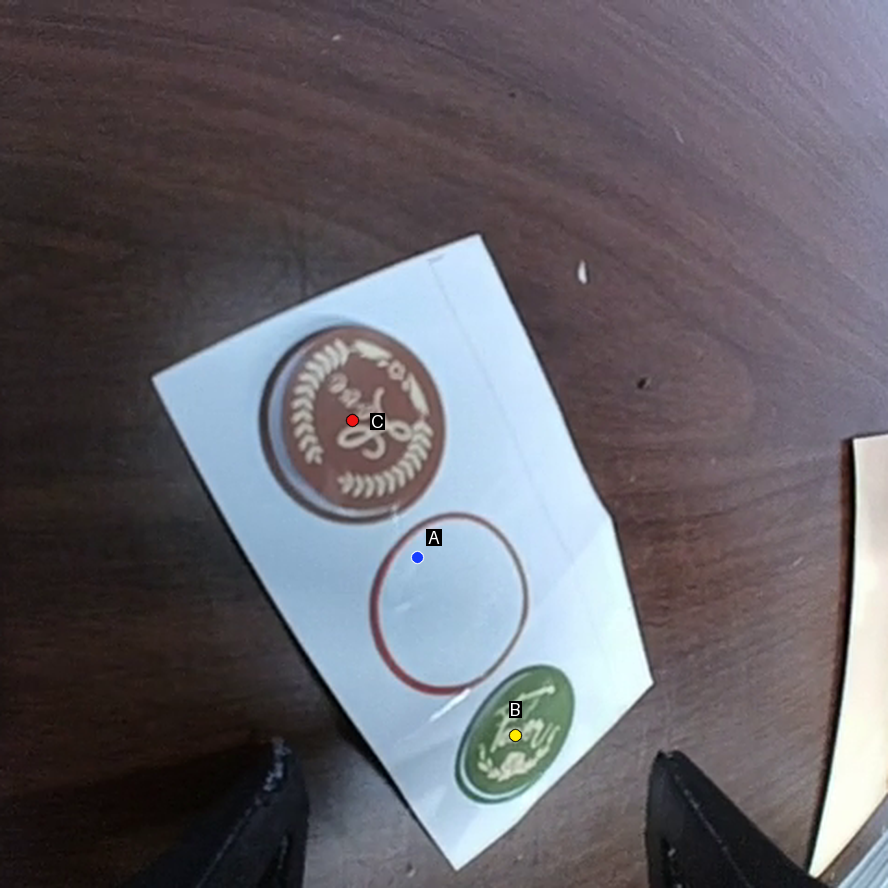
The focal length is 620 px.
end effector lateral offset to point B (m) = right 0.008
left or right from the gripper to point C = left
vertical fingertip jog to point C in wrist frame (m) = up 0.052
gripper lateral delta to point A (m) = left 0.010
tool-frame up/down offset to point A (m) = up 0.028
